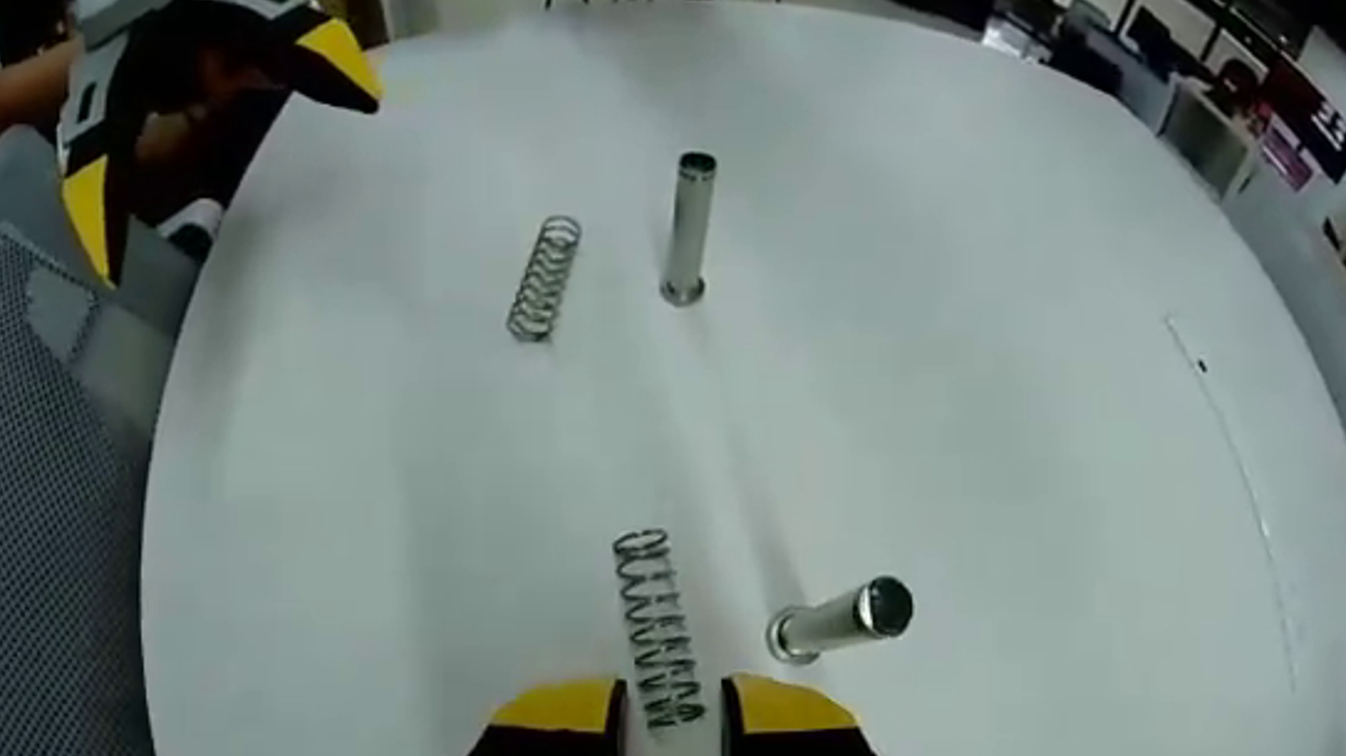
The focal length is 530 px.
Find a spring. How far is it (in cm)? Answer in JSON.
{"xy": [648, 583], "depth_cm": 14.0}
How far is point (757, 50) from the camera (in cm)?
30.8
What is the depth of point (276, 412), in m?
0.159
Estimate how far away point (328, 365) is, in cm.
16.8
